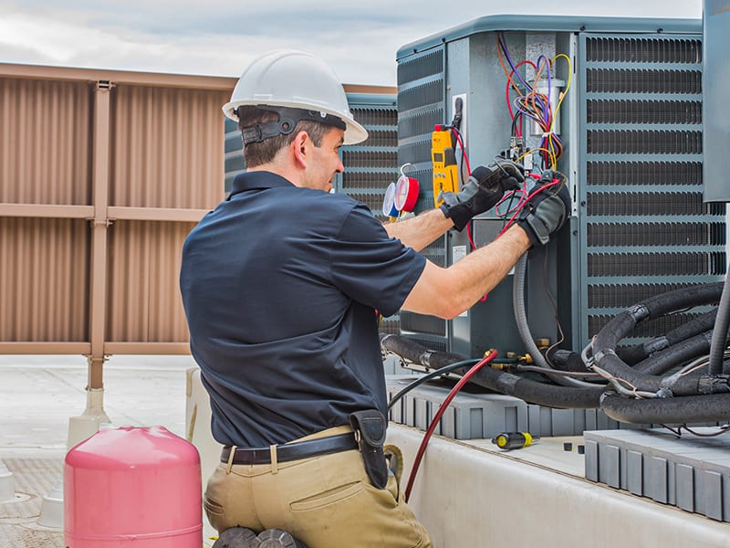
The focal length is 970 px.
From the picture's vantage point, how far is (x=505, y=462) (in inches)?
104

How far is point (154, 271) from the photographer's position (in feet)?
21.4

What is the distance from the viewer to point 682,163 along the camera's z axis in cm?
330

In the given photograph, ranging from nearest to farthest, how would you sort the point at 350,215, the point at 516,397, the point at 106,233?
the point at 350,215
the point at 516,397
the point at 106,233

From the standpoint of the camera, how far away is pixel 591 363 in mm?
2746

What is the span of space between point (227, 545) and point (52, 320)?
178 inches

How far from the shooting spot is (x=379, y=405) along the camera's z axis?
7.97 ft

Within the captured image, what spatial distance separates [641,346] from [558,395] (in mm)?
352

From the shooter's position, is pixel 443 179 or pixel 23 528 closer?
pixel 443 179

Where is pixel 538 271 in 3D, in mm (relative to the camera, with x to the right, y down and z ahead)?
(583, -8, 3266)

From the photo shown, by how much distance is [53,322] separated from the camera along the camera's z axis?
6434mm

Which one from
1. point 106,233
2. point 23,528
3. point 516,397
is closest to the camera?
point 516,397

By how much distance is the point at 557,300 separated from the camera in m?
3.29

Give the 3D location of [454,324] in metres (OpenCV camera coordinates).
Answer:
(0.32, 0.18, 3.43)

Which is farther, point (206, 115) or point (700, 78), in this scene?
point (206, 115)

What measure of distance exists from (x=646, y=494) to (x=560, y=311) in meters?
1.15

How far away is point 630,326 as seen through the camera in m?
2.92

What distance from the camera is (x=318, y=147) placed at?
2551 millimetres

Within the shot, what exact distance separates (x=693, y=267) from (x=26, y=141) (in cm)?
463

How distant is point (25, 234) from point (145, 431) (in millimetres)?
4323

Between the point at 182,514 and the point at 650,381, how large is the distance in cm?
120

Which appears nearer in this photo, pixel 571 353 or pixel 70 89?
pixel 571 353

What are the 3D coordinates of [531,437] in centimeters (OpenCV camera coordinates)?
(52, 51, 303)
